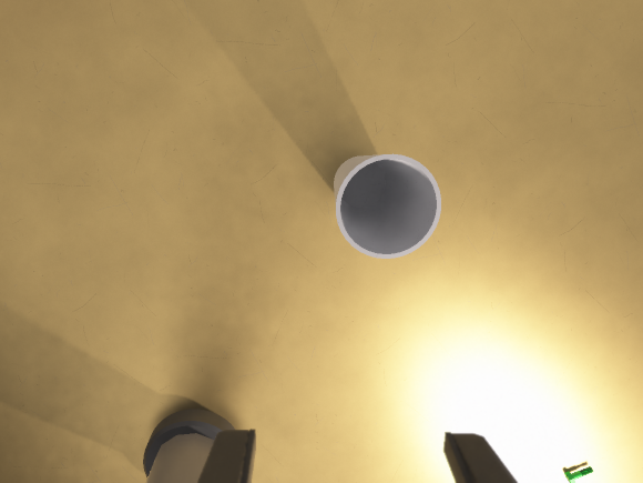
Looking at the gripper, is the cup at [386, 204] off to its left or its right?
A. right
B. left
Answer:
A.
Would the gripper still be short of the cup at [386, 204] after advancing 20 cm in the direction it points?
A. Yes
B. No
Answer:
A.
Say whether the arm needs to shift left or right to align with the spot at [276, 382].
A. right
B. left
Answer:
B.
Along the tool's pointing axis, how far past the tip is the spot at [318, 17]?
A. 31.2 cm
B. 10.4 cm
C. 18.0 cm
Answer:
A.
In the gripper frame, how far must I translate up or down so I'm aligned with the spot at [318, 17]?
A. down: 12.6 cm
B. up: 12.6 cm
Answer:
B.
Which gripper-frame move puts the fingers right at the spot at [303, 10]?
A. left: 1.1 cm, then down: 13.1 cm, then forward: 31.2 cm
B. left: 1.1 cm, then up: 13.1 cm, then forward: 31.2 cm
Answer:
B.
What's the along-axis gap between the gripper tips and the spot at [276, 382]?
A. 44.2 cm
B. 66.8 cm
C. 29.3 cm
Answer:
C.
